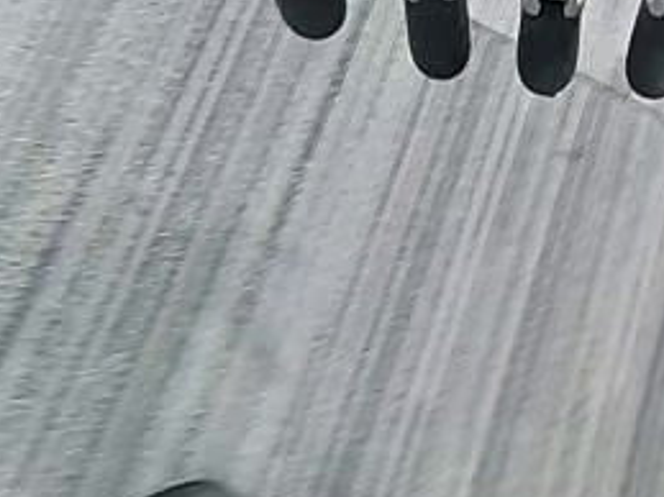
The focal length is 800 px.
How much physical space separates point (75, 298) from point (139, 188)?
92 millimetres

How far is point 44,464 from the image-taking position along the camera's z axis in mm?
589

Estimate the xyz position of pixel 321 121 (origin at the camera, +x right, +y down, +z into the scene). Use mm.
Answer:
(-6, -104, 678)

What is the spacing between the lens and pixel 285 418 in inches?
24.25

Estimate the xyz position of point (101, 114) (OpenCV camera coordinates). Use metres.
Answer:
(-0.165, -0.099, 0.652)

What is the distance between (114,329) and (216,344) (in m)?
0.070

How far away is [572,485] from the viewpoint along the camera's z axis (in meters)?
0.637

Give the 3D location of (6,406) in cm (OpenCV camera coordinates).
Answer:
(-21.4, 10.7, 59.4)

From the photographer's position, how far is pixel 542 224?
0.690 m

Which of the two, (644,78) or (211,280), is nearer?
(644,78)

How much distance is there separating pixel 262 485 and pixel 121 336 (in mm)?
147

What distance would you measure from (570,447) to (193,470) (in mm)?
297

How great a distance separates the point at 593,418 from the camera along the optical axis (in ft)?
2.145

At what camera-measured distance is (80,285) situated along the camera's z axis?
0.619m

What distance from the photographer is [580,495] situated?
0.636 m

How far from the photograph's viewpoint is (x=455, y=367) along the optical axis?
2.116 ft

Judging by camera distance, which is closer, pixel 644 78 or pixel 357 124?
pixel 644 78

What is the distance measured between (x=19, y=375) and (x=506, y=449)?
35.7 centimetres

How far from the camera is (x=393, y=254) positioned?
660mm

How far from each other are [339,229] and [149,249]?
5.53 inches
